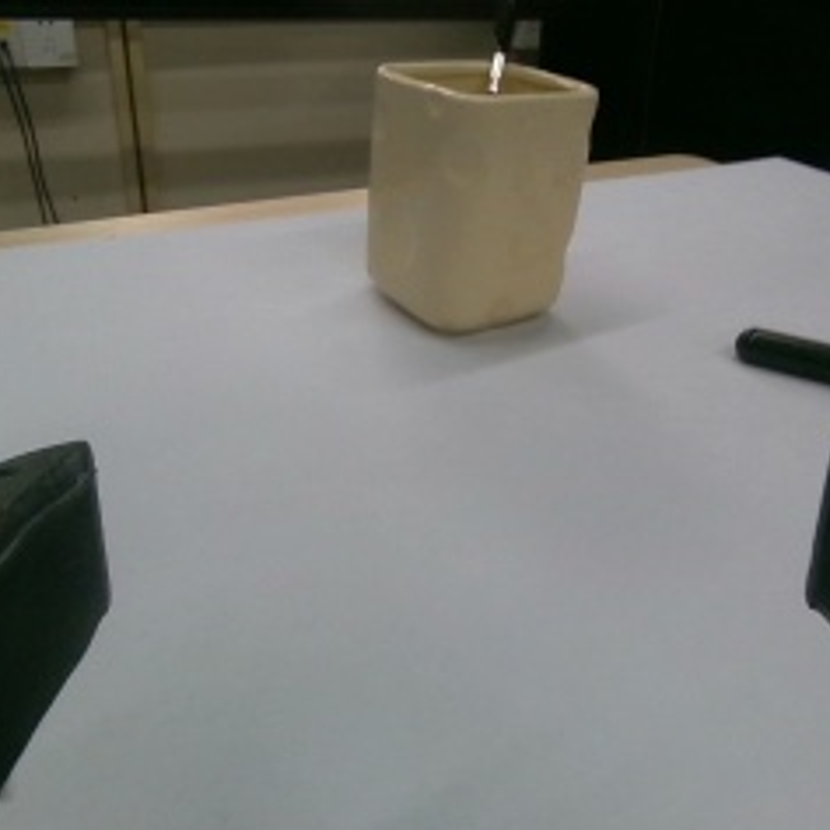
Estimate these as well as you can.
Give your best guess for how wide the cup is. 9.6 cm.
Estimate how far from the lens the cup is. 30.8 cm.
